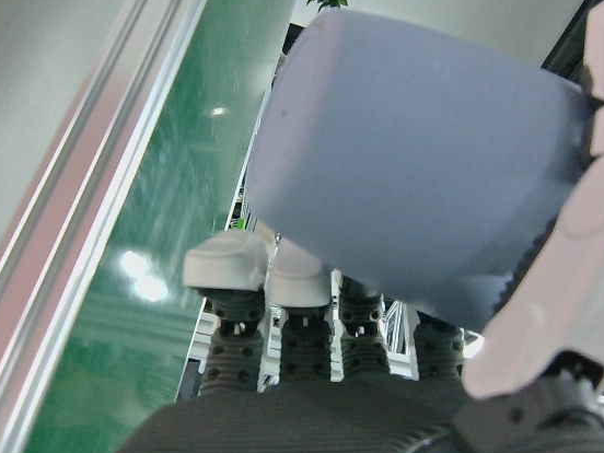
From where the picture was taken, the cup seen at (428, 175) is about 12 cm away.
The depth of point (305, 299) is 18 cm.
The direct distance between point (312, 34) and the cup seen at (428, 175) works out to 5 cm.
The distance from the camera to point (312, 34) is 14 cm.
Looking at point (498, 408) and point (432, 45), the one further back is point (432, 45).
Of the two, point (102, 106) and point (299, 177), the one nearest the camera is point (299, 177).
